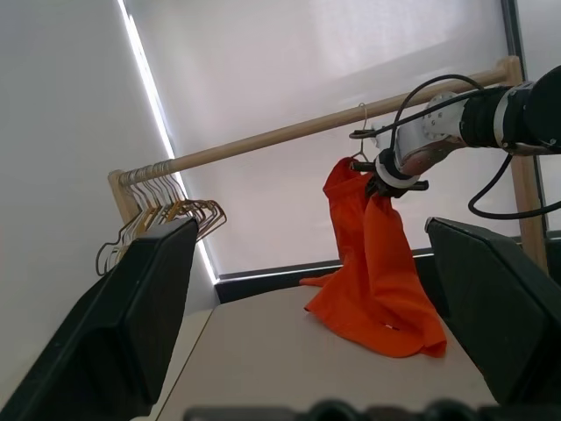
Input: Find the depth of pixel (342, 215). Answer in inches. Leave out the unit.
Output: 23.6
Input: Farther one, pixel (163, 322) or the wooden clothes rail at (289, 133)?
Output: wooden clothes rail at (289, 133)
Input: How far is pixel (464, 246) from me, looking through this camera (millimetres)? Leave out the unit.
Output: 88
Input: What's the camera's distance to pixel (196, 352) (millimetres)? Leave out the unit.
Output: 576
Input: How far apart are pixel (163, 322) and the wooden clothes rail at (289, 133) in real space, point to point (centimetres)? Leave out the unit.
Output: 52.7
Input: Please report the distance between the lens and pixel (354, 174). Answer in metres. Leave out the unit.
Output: 0.591
